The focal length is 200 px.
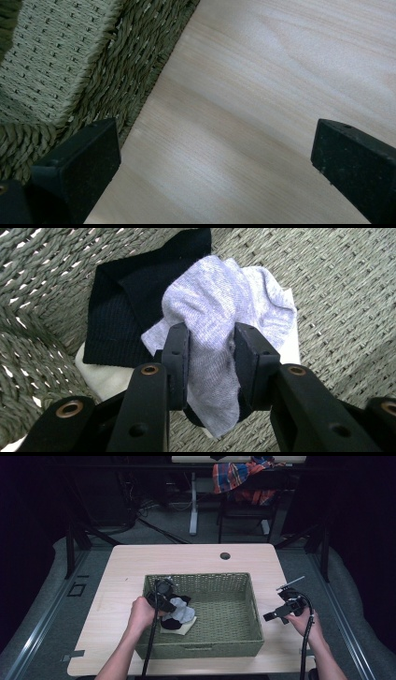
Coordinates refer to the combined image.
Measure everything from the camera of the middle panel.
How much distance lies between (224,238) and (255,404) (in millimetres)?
154

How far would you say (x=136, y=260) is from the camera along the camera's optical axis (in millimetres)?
158

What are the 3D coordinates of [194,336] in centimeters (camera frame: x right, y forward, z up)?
(-0.2, 10.4, 0.2)

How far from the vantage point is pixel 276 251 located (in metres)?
0.18

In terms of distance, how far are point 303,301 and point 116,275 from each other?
0.16m

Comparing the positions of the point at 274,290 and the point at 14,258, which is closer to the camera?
the point at 14,258

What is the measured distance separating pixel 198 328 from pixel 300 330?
4.72 inches

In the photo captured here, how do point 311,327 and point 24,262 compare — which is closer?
point 24,262

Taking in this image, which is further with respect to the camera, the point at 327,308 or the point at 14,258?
the point at 327,308

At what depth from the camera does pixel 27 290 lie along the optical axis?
5.47 inches

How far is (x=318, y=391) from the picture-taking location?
0.208ft

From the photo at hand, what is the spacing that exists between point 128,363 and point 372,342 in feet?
0.70

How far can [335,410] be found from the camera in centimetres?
5.6

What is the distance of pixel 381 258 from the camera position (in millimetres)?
187

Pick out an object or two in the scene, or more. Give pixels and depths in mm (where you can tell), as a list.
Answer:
- white cloth (105, 375): 157 mm
- grey sock (220, 316)
- black sock (121, 316): 147 mm

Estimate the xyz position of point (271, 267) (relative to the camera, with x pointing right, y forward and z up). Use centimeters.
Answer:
(6.6, 18.3, 6.6)

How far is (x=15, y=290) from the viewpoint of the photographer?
13.3 cm

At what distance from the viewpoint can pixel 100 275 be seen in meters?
0.15
